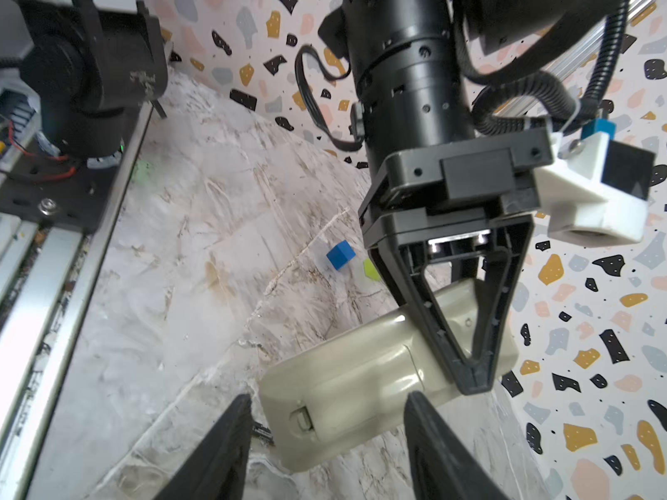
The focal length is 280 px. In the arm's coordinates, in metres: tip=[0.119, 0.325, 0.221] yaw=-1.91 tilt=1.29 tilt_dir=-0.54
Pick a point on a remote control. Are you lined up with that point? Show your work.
Remote control: pixel (352, 368)
Going straight down, the gripper lands at: (172, 480)
Gap right in the image ≈ 0.029 m
Gap up in the image ≈ 0.026 m
Image right, in the arm's axes = (cos(yaw), sin(yaw)) = (cos(-1.91), sin(-1.91)) = (-0.333, -0.943)
Image up, in the arm's axes = (-sin(yaw), cos(yaw)) = (0.943, -0.333)
Move = gap right × image right + gap up × image up = 0.029 × (-0.333, -0.943) + 0.026 × (0.943, -0.333) = (0.015, -0.036) m
New position = tip + move = (0.119, 0.325) + (0.015, -0.036) = (0.134, 0.289) m
Length of the move = √(0.015² + (-0.036)²) = 0.039 m
Lined up (within 0.02 m)? 0.039 ≥ 0.02, so no
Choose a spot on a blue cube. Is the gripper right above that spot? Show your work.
Blue cube: pixel (341, 255)
Going straight down, the gripper lands at: (172, 480)
Gap right in the image ≈ 0.149 m
Gap up in the image ≈ 0.271 m
Image right, in the arm's axes = (cos(yaw), sin(yaw)) = (cos(-1.91), sin(-1.91)) = (-0.333, -0.943)
Image up, in the arm's axes = (-sin(yaw), cos(yaw)) = (0.943, -0.333)
Move = gap right × image right + gap up × image up = 0.149 × (-0.333, -0.943) + 0.271 × (0.943, -0.333) = (0.206, -0.231) m
New position = tip + move = (0.119, 0.325) + (0.206, -0.231) = (0.325, 0.094) m
Length of the move = √(0.206² + (-0.231)²) = 0.310 m
Lined up (within 0.02 m)? 0.310 ≥ 0.02, so no
